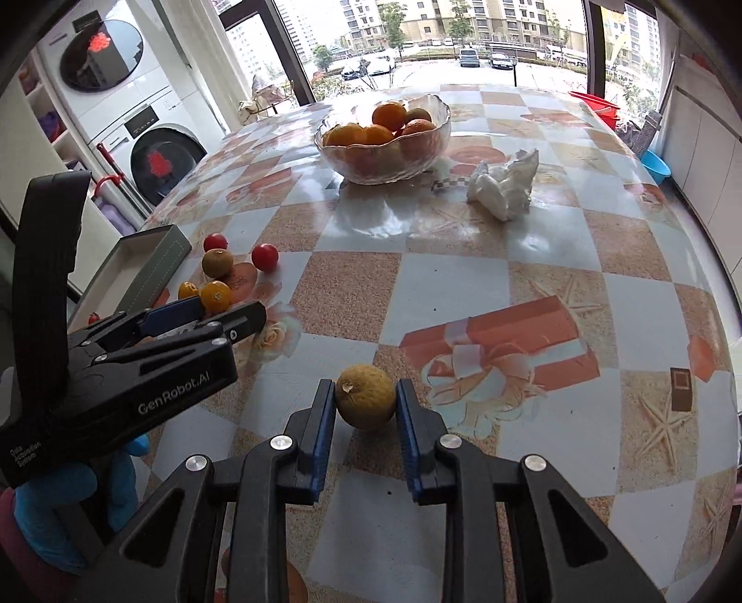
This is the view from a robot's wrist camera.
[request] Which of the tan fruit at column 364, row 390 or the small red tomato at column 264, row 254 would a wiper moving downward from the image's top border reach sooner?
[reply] the small red tomato
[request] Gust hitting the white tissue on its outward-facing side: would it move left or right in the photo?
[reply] left
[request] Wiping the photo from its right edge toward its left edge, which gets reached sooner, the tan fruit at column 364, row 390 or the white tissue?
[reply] the white tissue
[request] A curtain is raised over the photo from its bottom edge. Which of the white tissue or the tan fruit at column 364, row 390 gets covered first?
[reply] the tan fruit
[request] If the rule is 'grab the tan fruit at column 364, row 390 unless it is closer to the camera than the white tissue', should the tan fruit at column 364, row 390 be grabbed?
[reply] no
